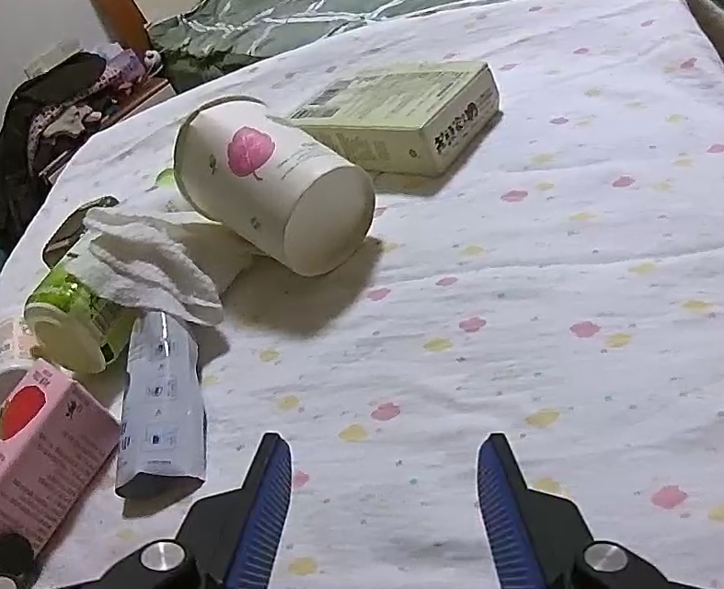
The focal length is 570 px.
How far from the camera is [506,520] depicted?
0.095 meters

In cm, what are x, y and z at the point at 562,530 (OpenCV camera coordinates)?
(3.3, 3.9, 8.3)

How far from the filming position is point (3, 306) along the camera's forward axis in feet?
1.404

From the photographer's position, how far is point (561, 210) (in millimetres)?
230

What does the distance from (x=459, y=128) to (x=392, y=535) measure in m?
0.209

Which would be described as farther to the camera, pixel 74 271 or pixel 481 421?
pixel 74 271

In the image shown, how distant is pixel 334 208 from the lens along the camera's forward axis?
0.792 feet

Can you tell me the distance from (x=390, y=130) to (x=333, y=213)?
6.6 cm

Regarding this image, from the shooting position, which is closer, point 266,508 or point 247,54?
point 266,508

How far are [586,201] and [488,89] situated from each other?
0.105 m

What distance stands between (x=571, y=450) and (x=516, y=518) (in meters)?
0.076

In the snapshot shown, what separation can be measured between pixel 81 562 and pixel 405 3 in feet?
4.237

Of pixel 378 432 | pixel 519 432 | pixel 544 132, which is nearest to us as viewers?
pixel 519 432

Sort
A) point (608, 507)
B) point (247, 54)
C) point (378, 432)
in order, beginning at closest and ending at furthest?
point (608, 507), point (378, 432), point (247, 54)

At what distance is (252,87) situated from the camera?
478mm

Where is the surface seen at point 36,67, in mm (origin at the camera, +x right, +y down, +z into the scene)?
(-1359, -948, 1935)

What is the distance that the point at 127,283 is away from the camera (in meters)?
0.261

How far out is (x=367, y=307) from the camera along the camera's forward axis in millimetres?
236

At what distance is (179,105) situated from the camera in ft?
1.751

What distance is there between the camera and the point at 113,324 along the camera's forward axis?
263mm

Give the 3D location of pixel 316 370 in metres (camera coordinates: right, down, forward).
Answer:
(-0.018, 0.030, 0.223)

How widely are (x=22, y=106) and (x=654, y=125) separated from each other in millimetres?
2165

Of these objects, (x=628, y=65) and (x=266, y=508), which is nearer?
(x=266, y=508)
